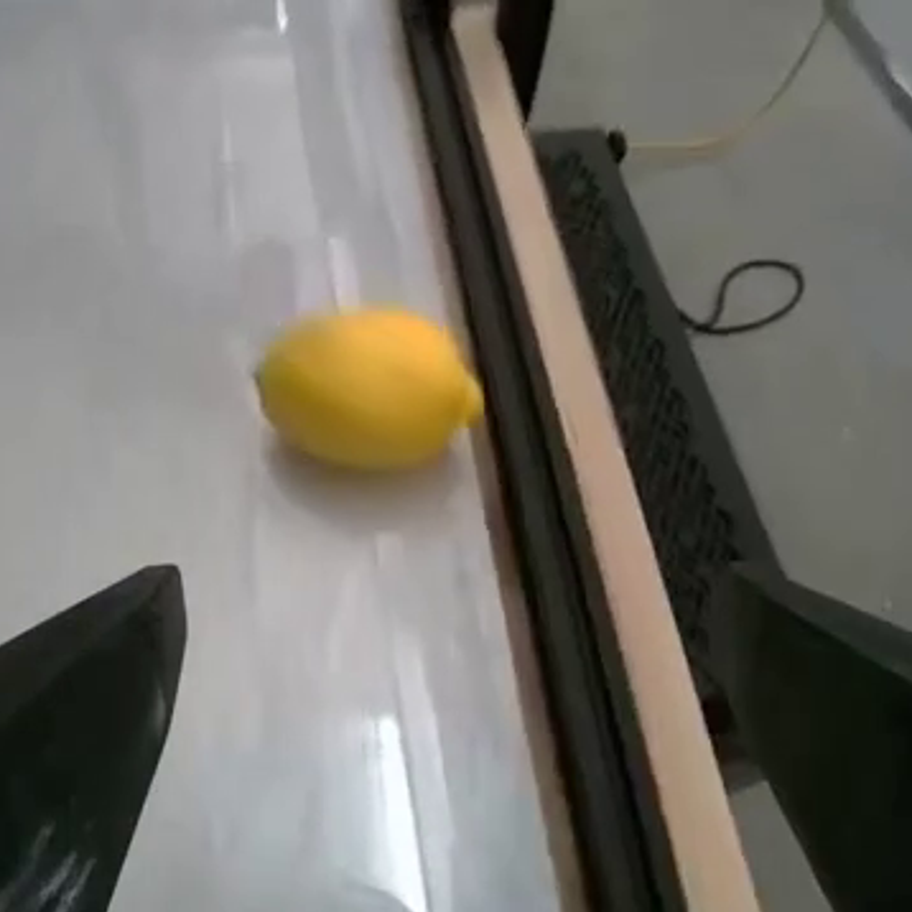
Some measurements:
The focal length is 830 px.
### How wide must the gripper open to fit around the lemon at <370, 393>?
Approximately 66 millimetres.

